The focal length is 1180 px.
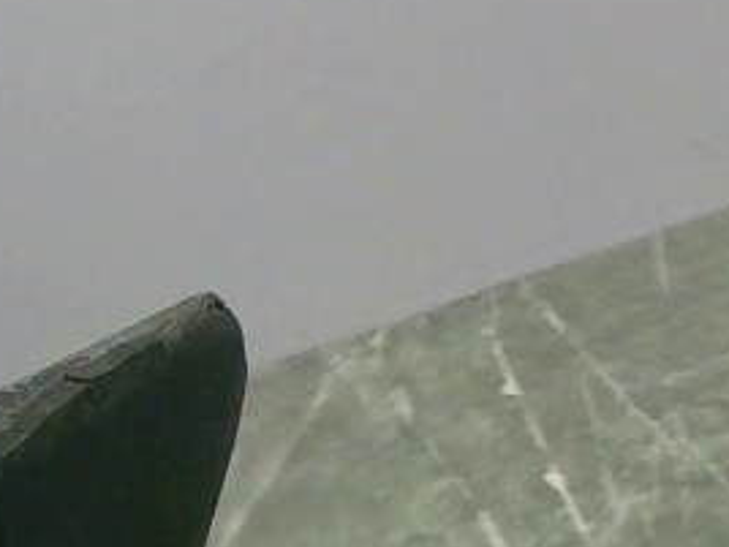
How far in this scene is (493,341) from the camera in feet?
2.248

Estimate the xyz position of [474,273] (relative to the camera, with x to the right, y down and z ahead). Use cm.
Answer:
(6.9, 0.0, 72.4)

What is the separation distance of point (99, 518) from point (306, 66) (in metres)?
0.538

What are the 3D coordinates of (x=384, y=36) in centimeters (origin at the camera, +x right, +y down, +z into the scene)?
(1.2, -12.7, 63.6)

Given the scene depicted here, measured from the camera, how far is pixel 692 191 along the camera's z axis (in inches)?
28.36

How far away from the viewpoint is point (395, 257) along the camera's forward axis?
0.708 m

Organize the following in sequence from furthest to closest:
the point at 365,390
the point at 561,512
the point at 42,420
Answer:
the point at 365,390, the point at 561,512, the point at 42,420

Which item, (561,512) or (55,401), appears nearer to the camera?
(55,401)

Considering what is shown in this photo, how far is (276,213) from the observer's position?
26.81 inches

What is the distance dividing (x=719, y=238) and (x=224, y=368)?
60.4 centimetres

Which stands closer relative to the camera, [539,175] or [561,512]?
[561,512]

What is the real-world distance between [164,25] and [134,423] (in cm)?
51.6

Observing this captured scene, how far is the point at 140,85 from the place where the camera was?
0.631 meters

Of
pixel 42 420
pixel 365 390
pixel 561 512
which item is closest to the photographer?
pixel 42 420

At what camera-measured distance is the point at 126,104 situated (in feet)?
2.081

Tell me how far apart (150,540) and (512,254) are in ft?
1.980

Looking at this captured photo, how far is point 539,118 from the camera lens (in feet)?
2.221

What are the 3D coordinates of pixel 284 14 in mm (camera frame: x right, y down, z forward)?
(-39, -134, 622)

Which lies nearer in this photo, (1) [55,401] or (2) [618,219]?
(1) [55,401]

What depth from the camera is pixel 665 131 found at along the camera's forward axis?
69.5 cm

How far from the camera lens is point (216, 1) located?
61.3 cm

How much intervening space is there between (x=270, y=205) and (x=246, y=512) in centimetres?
16.5

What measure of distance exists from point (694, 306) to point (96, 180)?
33.2 cm
